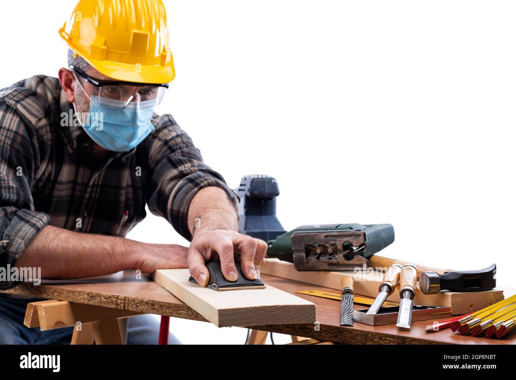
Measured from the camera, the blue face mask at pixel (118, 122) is 150 cm away.
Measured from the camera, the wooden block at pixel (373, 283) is 122 cm away.
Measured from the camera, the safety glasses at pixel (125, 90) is 147 cm away.
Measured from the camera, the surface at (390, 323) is 107 cm away.
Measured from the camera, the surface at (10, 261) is 127 cm away.
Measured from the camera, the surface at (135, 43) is 146 cm away.
